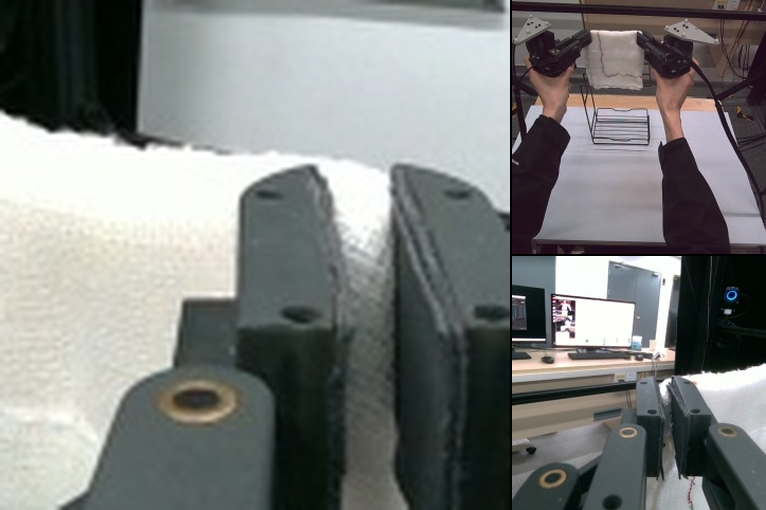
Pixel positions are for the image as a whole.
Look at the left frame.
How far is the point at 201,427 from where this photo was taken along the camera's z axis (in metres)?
0.069

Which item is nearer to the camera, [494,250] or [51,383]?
[494,250]

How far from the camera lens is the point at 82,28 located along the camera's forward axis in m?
1.443

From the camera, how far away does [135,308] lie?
157 millimetres

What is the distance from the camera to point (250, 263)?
9.2 cm

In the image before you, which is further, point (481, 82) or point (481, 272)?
point (481, 82)

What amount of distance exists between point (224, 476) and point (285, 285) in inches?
1.07

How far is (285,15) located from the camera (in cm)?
153.5

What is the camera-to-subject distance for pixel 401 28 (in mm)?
1416

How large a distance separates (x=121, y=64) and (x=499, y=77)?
571 millimetres

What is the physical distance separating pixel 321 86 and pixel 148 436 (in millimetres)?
1493

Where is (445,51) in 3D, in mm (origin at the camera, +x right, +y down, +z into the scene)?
(278, -298, 1381)

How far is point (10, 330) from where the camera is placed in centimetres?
17.5

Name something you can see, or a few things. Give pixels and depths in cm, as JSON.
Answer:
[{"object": "fabric", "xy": [2, 321], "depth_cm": 17.6}]

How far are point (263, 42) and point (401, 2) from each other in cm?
26.5

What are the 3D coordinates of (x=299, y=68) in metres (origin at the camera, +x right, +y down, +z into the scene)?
(0.073, -0.304, 1.548)

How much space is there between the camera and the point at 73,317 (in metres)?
0.168
